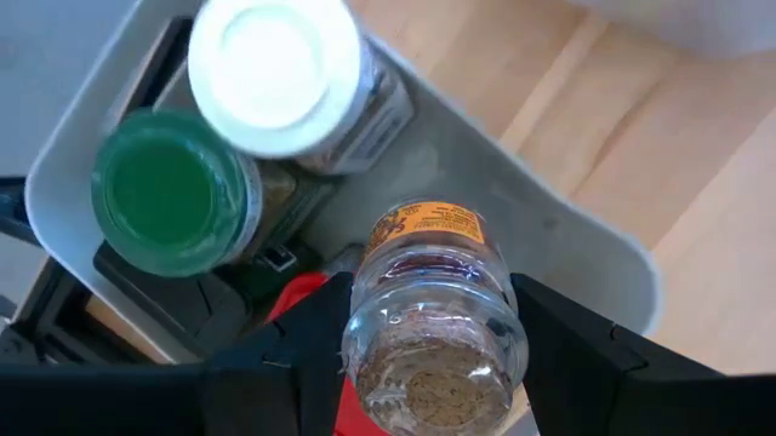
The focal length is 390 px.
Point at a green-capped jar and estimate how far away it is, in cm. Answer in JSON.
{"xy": [170, 193], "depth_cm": 10.4}
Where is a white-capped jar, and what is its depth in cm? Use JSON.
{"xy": [272, 73], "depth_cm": 9.4}
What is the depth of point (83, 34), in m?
0.215
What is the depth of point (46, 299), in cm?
21.7
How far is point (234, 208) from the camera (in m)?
0.105
